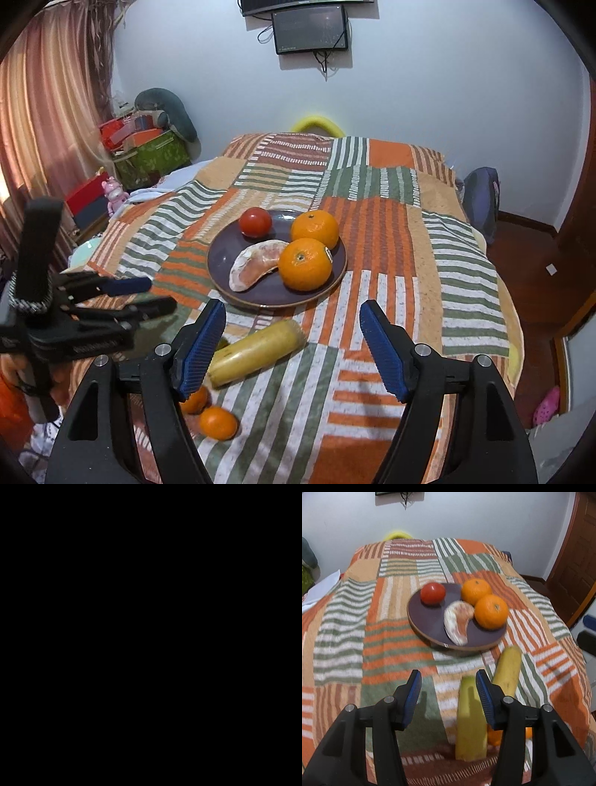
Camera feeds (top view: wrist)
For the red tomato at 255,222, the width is 5 centimeters.
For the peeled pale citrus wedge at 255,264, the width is 4 centimeters.
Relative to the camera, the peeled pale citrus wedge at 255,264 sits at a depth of 30 centimeters.
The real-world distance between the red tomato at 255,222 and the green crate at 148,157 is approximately 138 centimeters.
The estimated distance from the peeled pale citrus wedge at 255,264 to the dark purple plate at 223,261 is 6 centimeters.
